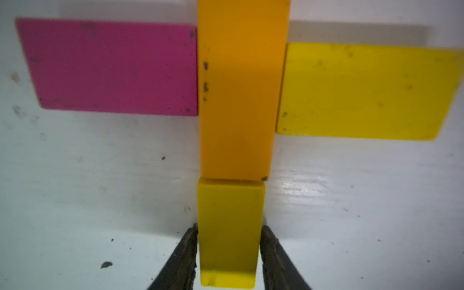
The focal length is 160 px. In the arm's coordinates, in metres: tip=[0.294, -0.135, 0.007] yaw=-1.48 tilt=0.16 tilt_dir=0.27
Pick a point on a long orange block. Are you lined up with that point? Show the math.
Long orange block: at (242, 27)
Going straight down, the gripper lands at: (229, 234)
Error right in the image ≈ 0.005 m
Error up in the image ≈ 0.095 m
Image right, in the arm's axes = (cos(yaw), sin(yaw)) = (cos(-1.48), sin(-1.48)) = (0.091, -0.996)
Image up, in the arm's axes = (-sin(yaw), cos(yaw)) = (0.996, 0.091)
Move = error right × image right + error up × image up = 0.005 × (0.091, -0.996) + 0.095 × (0.996, 0.091) = (0.095, 0.004) m
Target = tip + move = (0.294, -0.135) + (0.095, 0.004) = (0.389, -0.131) m
Length of the move = √(0.095² + 0.004²) = 0.095 m
Lined up (within 0.02 m)? 0.095 ≥ 0.02, so no
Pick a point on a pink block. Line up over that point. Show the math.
Pink block: at (102, 65)
Going straight down, the gripper lands at: (229, 234)
Error right in the image ≈ -0.045 m
Error up in the image ≈ 0.084 m
Image right, in the arm's axes = (cos(yaw), sin(yaw)) = (cos(-1.48), sin(-1.48)) = (0.091, -0.996)
Image up, in the arm's axes = (-sin(yaw), cos(yaw)) = (0.996, 0.091)
Move = error right × image right + error up × image up = -0.045 × (0.091, -0.996) + 0.084 × (0.996, 0.091) = (0.080, 0.052) m
Target = tip + move = (0.294, -0.135) + (0.080, 0.052) = (0.374, -0.083) m
Length of the move = √(0.080² + 0.052²) = 0.095 m
Lined up before moving (within 0.02 m)? 0.095 ≥ 0.02, so no
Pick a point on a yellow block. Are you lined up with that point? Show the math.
Yellow block: at (356, 91)
Going straight down, the gripper lands at: (229, 234)
Error right in the image ≈ 0.045 m
Error up in the image ≈ 0.076 m
Image right, in the arm's axes = (cos(yaw), sin(yaw)) = (cos(-1.48), sin(-1.48)) = (0.091, -0.996)
Image up, in the arm's axes = (-sin(yaw), cos(yaw)) = (0.996, 0.091)
Move = error right × image right + error up × image up = 0.045 × (0.091, -0.996) + 0.076 × (0.996, 0.091) = (0.080, -0.038) m
Target = tip + move = (0.294, -0.135) + (0.080, -0.038) = (0.374, -0.173) m
Length of the move = √(0.080² + (-0.038)²) = 0.089 m
Lined up (within 0.02 m)? 0.089 ≥ 0.02, so no
